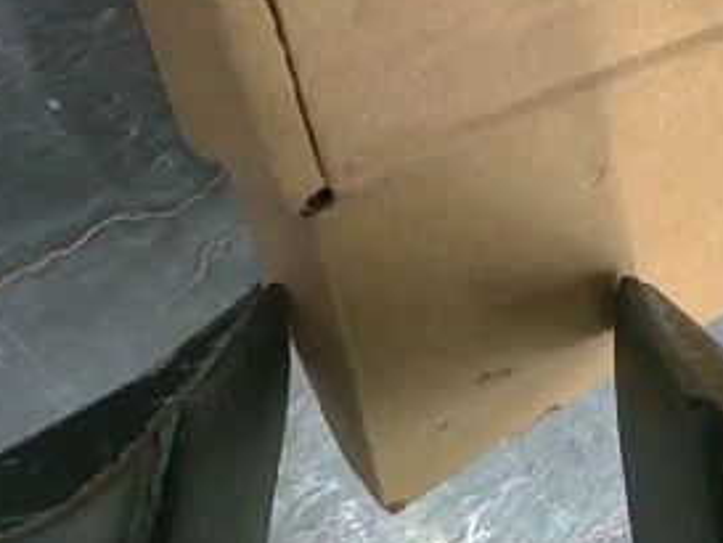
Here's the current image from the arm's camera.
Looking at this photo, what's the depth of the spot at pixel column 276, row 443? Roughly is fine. Roughly 14 cm from the viewpoint.
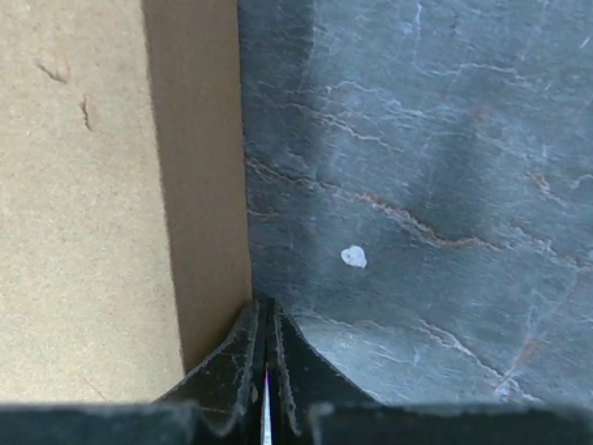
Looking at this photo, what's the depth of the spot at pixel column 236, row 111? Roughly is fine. Roughly 13 cm from the viewpoint.
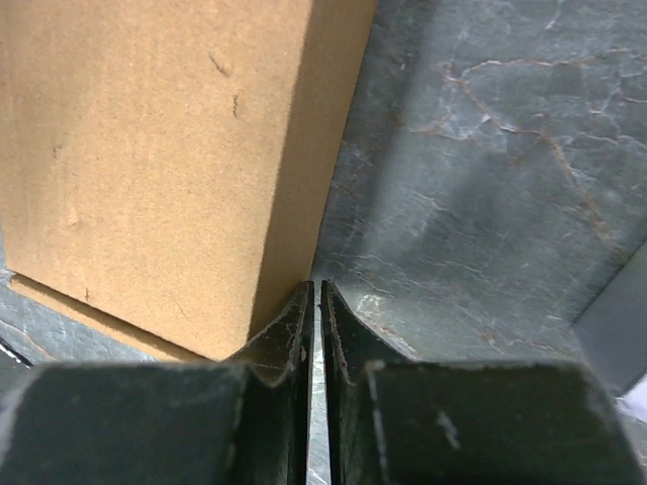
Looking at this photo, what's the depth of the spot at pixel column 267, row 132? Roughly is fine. Roughly 9 cm from the viewpoint.
